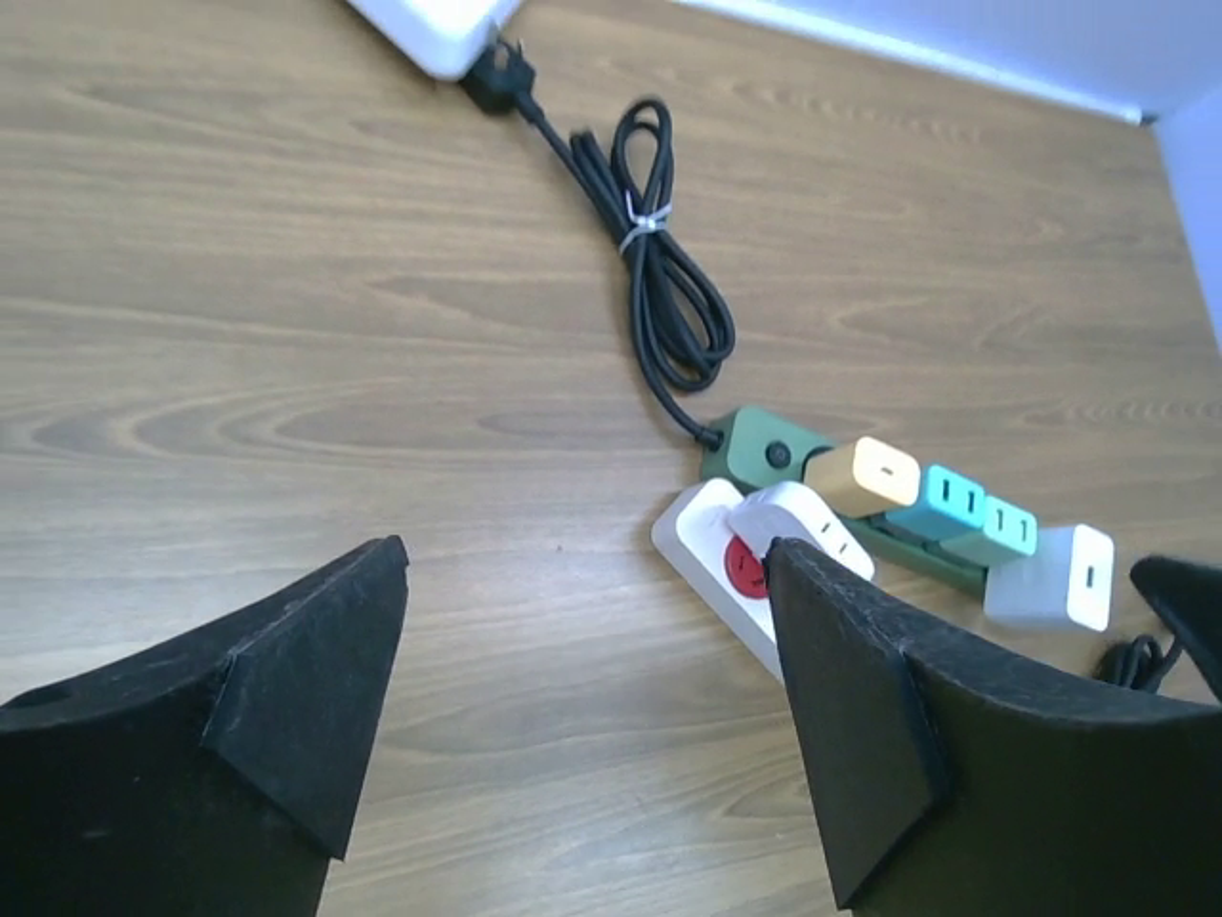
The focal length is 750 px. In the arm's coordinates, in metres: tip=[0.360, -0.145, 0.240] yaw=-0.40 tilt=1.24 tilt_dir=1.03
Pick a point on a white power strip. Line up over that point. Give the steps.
White power strip: pixel (443, 37)
Going straight down, the gripper lands at: (421, 646)
Offset right in the picture ~ -0.022 m, after correcting for the viewing angle (in raw pixels, the point is right of the landing spot)
Offset up in the picture ~ 0.300 m
Picture right, in the arm's axes = (cos(yaw), sin(yaw)) = (cos(-0.40), sin(-0.40)) = (0.921, -0.389)
Picture up, in the arm's axes = (-sin(yaw), cos(yaw)) = (0.389, 0.921)
Move = offset right * picture right + offset up * picture up = -0.022 * (0.921, -0.389) + 0.300 * (0.389, 0.921) = (0.096, 0.285) m
New position = tip + move = (0.360, -0.145) + (0.096, 0.285) = (0.456, 0.140) m
Length of the move = sqrt(0.096**2 + 0.285**2) = 0.301 m
Lined up already (within 0.02 m)? 0.301 >= 0.02, so no
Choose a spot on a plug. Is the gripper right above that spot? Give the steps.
Plug: pixel (863, 478)
Going straight down, the gripper lands at: (421, 646)
Offset right in the picture ~ 0.198 m
Offset up in the picture ~ 0.081 m
Picture right, in the arm's axes = (cos(yaw), sin(yaw)) = (cos(-0.40), sin(-0.40)) = (0.921, -0.389)
Picture up, in the arm's axes = (-sin(yaw), cos(yaw)) = (0.389, 0.921)
Move = offset right * picture right + offset up * picture up = 0.198 * (0.921, -0.389) + 0.081 * (0.389, 0.921) = (0.214, -0.002) m
New position = tip + move = (0.360, -0.145) + (0.214, -0.002) = (0.574, -0.147) m
Length of the move = sqrt(0.214**2 + (-0.002)**2) = 0.214 m
Lined up (within 0.02 m)? 0.214 >= 0.02, so no
